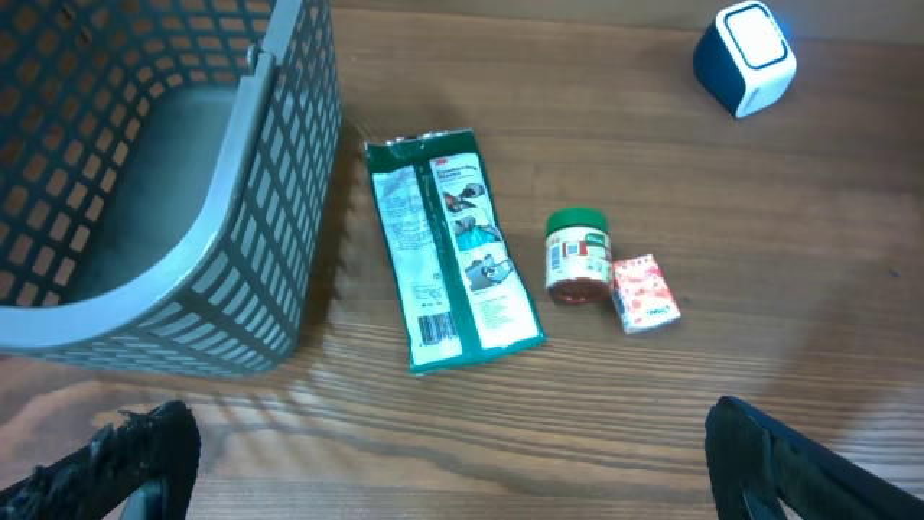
Projected onto the approach axis, the distance from the fingertips to the teal packet at (467, 302) comes to 14 inches.
The off-center distance of the red packet at (643, 298) from the gripper centerline is 7 inches right.
In this image, the depth of the barcode at (438, 327) is roughly 19 inches.
In the gripper's forward direction, the gap from the tips to the red packet at (643, 298) measures 13 inches.
For alignment with the barcode at (438, 327), the direction of travel is left.
